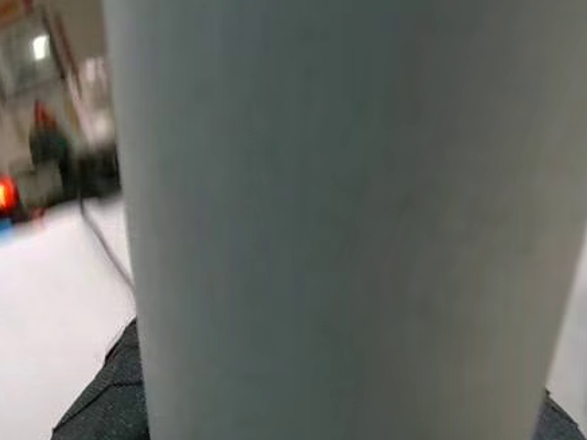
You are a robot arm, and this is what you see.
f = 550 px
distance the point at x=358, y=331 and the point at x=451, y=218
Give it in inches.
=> 0.8 in
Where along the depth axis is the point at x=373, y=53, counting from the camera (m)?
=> 0.065 m
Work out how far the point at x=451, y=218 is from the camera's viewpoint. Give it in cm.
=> 7.3 cm
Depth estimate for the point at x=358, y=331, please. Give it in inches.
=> 3.0 in
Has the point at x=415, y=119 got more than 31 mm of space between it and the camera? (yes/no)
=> yes
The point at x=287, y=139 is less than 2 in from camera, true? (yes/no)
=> no
